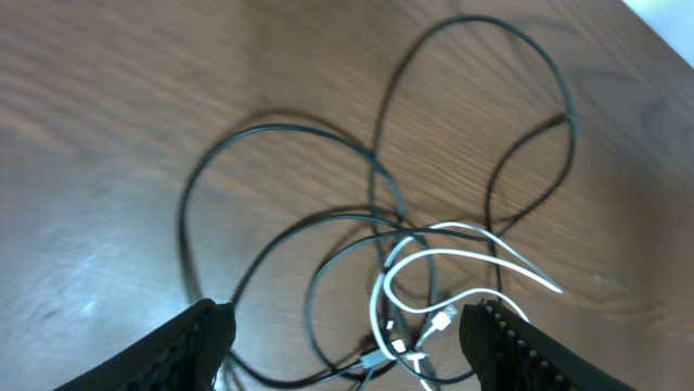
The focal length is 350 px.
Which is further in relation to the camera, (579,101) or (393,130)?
(579,101)

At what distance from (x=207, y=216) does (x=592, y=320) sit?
0.49 meters

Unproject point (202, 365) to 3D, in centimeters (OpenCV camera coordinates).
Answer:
(-3.6, 4.1, 8.5)

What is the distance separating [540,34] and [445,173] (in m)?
0.18

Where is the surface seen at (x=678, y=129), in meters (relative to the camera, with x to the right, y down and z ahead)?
(0.441, -0.089, 0.469)

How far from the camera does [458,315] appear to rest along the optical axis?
0.37 m

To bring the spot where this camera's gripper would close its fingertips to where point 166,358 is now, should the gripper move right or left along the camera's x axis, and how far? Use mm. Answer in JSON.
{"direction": "left", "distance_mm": 35}

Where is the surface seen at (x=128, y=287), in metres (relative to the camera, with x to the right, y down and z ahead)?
(-0.160, 0.066, 0.253)

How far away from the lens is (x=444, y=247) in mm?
351

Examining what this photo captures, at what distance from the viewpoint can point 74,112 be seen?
0.746 feet

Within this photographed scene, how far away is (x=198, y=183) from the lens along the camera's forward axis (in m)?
0.26

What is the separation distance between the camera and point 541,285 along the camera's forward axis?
0.41 metres

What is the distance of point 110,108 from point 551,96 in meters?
0.41

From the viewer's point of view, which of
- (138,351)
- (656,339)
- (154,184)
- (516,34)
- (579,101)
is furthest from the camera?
(656,339)

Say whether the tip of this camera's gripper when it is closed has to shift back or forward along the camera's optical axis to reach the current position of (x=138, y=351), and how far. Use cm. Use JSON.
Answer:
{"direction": "back", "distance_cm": 3.0}

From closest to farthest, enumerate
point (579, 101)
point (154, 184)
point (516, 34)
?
point (154, 184), point (516, 34), point (579, 101)

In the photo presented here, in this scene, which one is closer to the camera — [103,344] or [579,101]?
[103,344]

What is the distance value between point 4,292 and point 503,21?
0.46 meters

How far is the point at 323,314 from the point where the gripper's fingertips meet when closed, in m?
0.23

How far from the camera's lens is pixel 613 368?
48.7cm

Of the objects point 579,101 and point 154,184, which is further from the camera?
point 579,101

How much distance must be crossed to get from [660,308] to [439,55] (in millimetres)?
513

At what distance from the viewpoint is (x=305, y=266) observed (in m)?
0.30

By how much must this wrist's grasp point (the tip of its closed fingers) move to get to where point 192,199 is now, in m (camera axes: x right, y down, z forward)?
(-0.116, -0.031, 0.165)

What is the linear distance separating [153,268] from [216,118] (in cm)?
11.9

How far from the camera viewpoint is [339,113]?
0.963 feet

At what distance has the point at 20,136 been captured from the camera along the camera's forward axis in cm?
21.9
